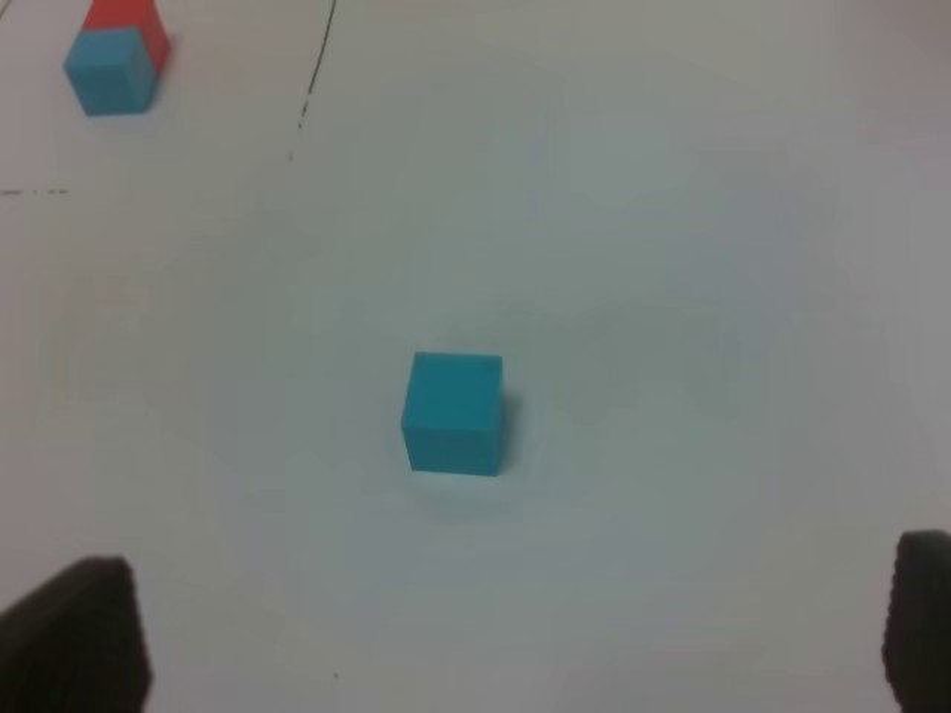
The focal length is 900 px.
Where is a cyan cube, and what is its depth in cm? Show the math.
Location: (453, 394)
Endpoints: (450, 472), (455, 354)
Size in the image = √((455 - 450)² + (472 - 354)²) = 118 px
Actual size ≈ 5.3 cm
Depth = focal length · actual size / size in the image = 900 · 5.3 / 118 = 40.4 cm
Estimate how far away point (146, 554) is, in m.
0.390
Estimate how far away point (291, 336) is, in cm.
46.5
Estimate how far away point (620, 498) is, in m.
0.400
